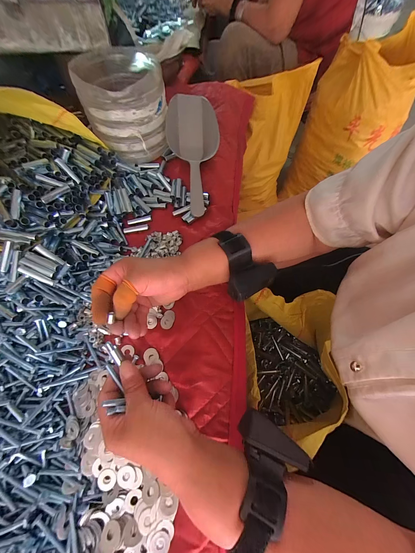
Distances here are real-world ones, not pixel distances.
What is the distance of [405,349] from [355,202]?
15.7 centimetres

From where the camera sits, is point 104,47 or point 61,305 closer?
point 61,305

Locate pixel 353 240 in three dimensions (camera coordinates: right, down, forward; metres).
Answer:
(0.195, -0.048, 0.291)

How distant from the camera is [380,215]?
0.766 feet

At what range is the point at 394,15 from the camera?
1.18 meters

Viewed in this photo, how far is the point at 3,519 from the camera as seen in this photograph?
0.25m

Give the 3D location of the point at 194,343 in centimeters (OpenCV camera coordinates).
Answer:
(-1.9, 9.7, 31.8)

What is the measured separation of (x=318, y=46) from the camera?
0.81 metres

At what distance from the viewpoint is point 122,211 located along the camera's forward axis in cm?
43.6

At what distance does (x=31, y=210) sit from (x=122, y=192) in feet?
0.50

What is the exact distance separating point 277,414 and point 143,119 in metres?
0.65

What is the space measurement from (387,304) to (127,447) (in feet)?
0.97

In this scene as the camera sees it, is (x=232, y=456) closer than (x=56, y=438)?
Yes

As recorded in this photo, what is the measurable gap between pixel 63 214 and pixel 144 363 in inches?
11.38

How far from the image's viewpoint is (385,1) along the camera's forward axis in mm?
1158

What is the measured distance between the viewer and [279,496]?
18.9cm

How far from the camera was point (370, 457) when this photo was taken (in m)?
0.33

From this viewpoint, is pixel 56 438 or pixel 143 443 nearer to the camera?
pixel 143 443

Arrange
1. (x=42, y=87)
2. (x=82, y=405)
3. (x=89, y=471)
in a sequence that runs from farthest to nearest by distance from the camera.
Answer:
(x=42, y=87) > (x=82, y=405) > (x=89, y=471)

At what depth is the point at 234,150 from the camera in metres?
0.52

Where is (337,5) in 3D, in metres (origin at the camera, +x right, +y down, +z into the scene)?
(0.426, -0.886, 0.711)

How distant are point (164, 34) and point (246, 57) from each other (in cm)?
27.0

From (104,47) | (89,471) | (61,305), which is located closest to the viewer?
(89,471)
